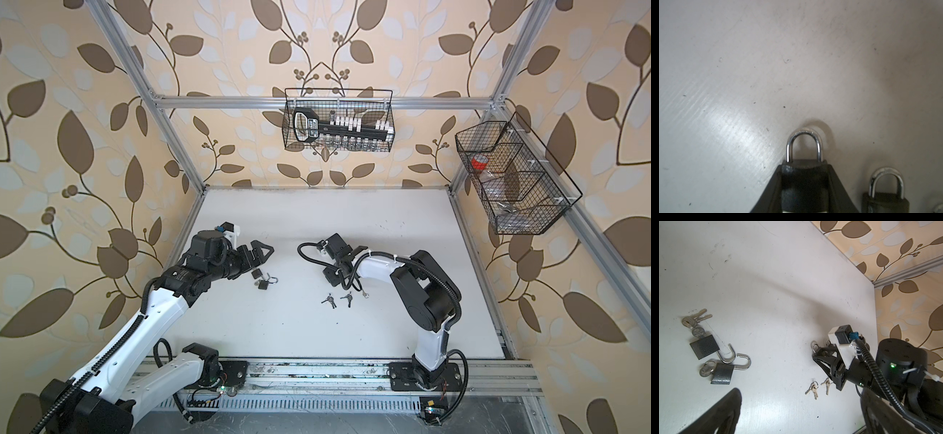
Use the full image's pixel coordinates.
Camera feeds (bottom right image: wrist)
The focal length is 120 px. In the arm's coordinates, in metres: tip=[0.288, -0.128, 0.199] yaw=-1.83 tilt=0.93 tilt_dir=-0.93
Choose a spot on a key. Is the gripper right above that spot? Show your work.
Key: at (698, 332)
Where the gripper would land: (738, 372)
Offset right in the picture ≈ -0.070 m
Offset up in the picture ≈ 0.064 m
Picture right, in the arm's axes = (cos(yaw), sin(yaw)) = (cos(-1.83), sin(-1.83)) = (-0.256, -0.967)
Picture up, in the arm's axes = (-sin(yaw), cos(yaw)) = (0.967, -0.256)
Move = offset right × picture right + offset up × picture up = -0.070 × (-0.256, -0.967) + 0.064 × (0.967, -0.256) = (0.080, 0.051) m
Target = tip + move = (0.288, -0.128) + (0.080, 0.051) = (0.368, -0.077) m
Distance to move = √(0.080² + 0.051²) = 0.095 m
Lined up (within 0.02 m)? 0.095 ≥ 0.02, so no
